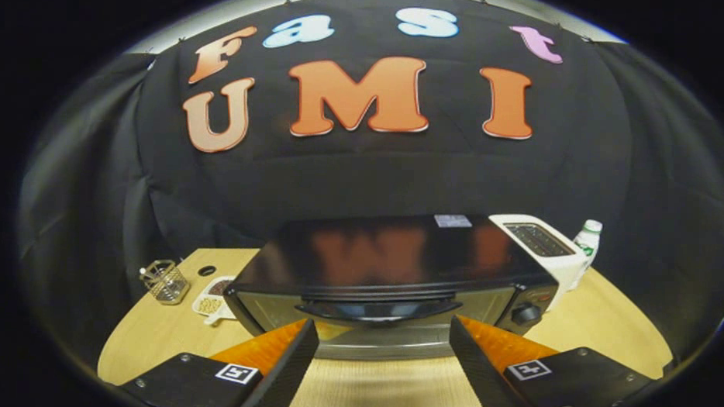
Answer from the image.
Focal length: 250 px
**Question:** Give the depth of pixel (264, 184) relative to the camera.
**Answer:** 30.2 inches

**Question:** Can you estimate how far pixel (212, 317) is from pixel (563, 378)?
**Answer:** 23.1 inches

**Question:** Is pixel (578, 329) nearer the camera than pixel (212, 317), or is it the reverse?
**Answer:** pixel (578, 329)

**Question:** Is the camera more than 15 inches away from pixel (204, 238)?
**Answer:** yes

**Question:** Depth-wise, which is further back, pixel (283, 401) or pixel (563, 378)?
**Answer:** pixel (283, 401)

